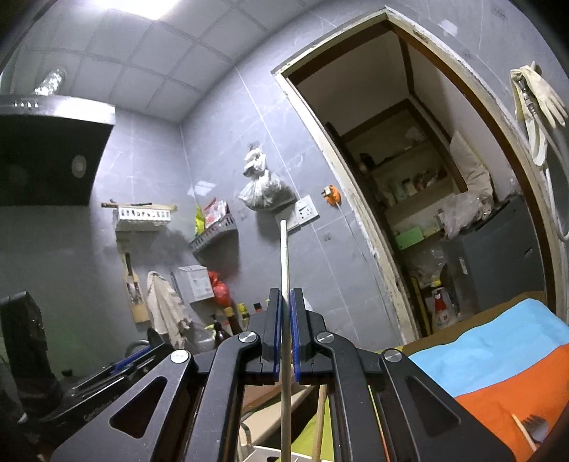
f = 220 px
* **dist the surface at x=434, y=208 to the surface at x=296, y=121:** 151cm
* **the surface at x=354, y=287 depth estimate:** 72cm
* **the surface at x=423, y=369–the surface at x=354, y=287 distance:** 44cm
* **distance the surface at x=178, y=186 to the surface at x=439, y=366:** 132cm
* **the surface at x=178, y=186/the surface at x=434, y=208 closer to camera:** the surface at x=178, y=186
* **closer to viewer the surface at x=296, y=121 vs the surface at x=361, y=145:** the surface at x=296, y=121
* **depth of the surface at x=423, y=369:** 29cm
